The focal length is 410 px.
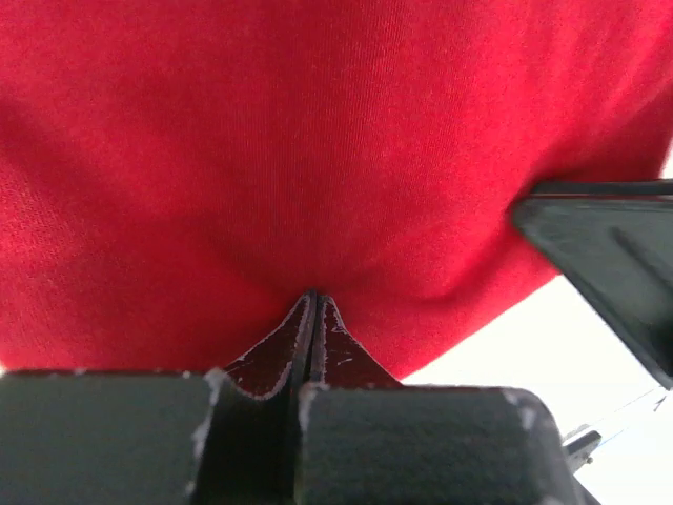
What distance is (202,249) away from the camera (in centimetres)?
12.3

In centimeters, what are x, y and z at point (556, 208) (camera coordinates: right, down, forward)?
(8.2, -1.7, 15.2)

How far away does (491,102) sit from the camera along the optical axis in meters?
0.138

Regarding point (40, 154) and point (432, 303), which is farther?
point (432, 303)

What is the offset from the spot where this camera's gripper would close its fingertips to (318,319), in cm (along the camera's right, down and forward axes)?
(0.1, 0.1, -3.2)

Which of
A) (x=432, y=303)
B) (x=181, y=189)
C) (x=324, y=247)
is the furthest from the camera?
(x=432, y=303)

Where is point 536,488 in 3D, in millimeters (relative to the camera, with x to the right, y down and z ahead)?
(14, 16, 29)

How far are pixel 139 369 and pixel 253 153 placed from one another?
0.275 feet

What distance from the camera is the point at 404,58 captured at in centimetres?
11.8

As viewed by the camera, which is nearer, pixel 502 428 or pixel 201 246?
pixel 502 428

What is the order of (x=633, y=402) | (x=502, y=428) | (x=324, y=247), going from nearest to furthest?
(x=502, y=428), (x=324, y=247), (x=633, y=402)

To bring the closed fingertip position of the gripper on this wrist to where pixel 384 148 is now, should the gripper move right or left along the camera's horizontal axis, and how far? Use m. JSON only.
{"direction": "right", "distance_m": 0.021}

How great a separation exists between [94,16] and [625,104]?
0.189 meters

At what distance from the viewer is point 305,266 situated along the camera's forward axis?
141 millimetres

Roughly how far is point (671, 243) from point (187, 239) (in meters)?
0.154

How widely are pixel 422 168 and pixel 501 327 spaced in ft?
0.502

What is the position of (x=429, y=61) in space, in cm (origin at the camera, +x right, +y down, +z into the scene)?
(2.8, -5.8, 12.2)

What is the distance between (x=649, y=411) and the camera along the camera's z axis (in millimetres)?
612

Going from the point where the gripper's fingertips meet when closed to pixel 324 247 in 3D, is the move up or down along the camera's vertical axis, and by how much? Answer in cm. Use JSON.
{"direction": "up", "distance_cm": 2.0}

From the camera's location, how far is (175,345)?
0.447 feet

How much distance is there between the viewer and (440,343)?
0.176 metres

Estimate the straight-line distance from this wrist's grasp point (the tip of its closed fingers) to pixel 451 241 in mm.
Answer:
57

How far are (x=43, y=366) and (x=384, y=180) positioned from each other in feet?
0.389

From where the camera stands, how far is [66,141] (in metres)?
0.096

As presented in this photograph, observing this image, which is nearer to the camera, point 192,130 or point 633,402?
point 192,130

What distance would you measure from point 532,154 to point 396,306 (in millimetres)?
79

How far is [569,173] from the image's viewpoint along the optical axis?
0.581ft
